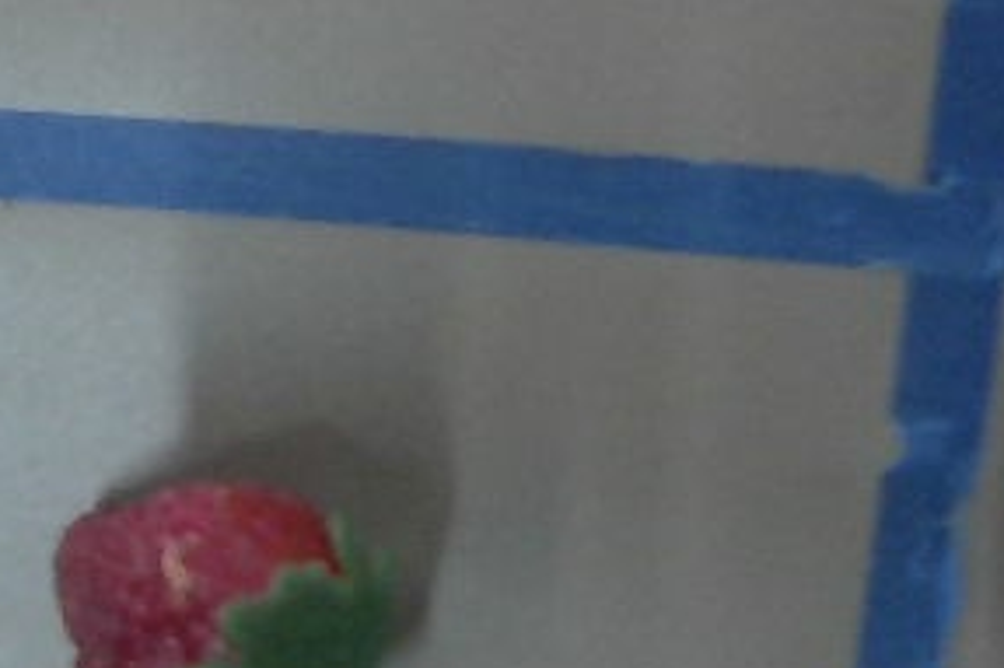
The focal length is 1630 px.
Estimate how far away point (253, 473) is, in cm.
17.6
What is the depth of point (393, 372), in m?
0.173
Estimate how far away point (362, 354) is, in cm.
17.3
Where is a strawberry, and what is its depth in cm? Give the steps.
Pixel: (222, 606)
Endpoints: (75, 645), (386, 645)
Size in the image = 386 - 75 = 311 px
True size ~ 3.2 cm
Distance from the camera = focal length * true size / size in the image = 1630 * 3.2 / 311 = 16.8 cm
